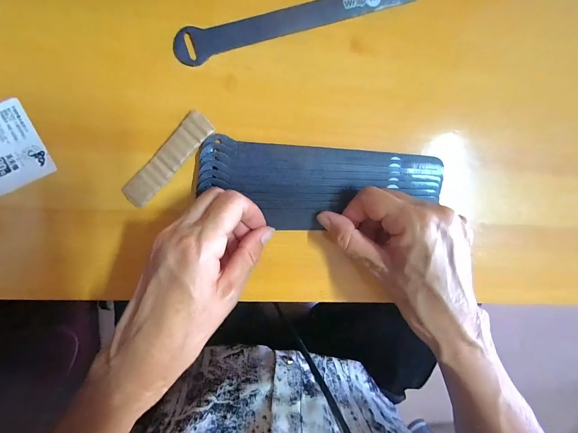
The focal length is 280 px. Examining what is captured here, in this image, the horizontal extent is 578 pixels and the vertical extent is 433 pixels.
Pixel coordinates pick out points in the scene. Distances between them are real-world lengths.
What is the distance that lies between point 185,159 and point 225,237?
3.22 inches

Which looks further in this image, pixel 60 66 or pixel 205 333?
pixel 60 66

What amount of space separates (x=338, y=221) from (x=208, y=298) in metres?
0.11

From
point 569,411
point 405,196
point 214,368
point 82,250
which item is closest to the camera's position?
point 405,196

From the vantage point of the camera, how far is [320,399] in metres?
0.23

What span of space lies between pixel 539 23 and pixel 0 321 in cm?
79.4

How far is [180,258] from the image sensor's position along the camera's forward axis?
0.533 ft

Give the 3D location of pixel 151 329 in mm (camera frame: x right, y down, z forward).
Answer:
(-78, 64, 158)

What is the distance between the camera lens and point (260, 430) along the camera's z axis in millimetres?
209

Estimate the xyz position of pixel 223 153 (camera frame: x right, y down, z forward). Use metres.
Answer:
(-0.053, -0.050, 0.222)

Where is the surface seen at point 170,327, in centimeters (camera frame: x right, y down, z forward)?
(-6.8, 6.4, 15.9)

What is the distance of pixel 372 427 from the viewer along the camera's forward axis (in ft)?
0.79

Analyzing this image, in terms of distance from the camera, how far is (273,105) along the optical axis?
0.774ft

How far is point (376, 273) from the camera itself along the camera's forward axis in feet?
0.67

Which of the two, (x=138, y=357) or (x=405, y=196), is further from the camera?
(x=405, y=196)

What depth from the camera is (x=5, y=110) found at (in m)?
0.21

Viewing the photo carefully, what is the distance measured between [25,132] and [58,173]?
0.04m

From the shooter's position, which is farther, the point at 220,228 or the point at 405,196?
the point at 405,196

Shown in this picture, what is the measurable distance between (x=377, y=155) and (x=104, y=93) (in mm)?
228

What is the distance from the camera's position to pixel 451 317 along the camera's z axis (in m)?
0.18

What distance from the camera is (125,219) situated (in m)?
0.22

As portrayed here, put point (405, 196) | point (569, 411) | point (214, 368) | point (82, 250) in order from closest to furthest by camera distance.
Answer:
1. point (405, 196)
2. point (82, 250)
3. point (214, 368)
4. point (569, 411)

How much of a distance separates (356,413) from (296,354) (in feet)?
0.24
